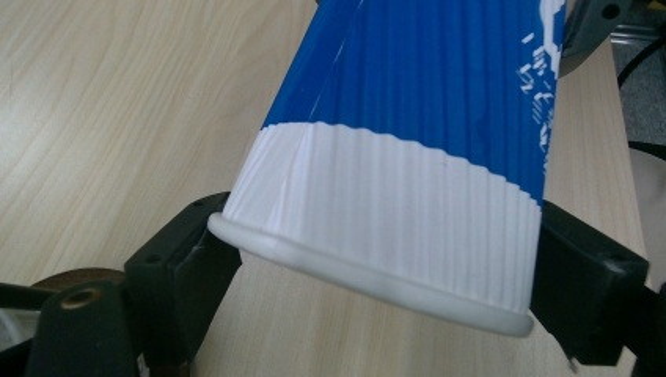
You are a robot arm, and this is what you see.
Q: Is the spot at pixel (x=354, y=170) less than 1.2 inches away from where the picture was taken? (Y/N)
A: N
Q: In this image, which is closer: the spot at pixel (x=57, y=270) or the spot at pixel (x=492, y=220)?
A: the spot at pixel (x=492, y=220)
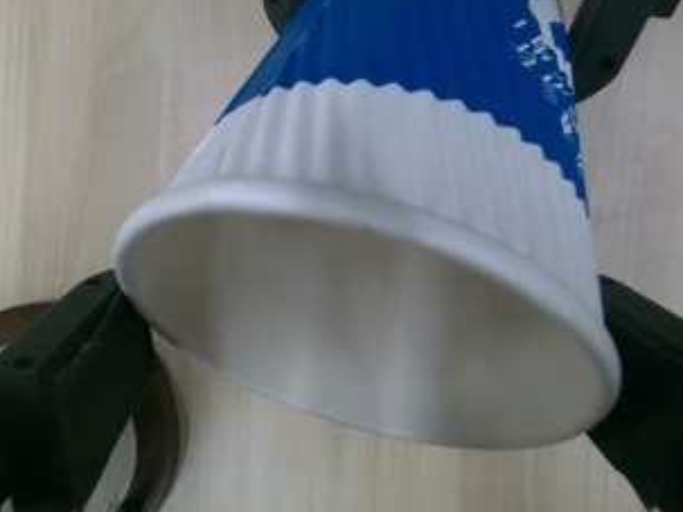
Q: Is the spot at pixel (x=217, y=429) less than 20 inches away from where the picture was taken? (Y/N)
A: Y
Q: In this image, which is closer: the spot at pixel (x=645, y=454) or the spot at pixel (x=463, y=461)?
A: the spot at pixel (x=645, y=454)
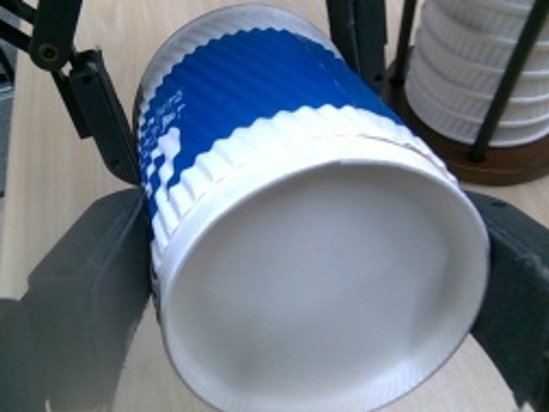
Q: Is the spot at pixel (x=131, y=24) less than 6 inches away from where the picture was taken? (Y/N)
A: N
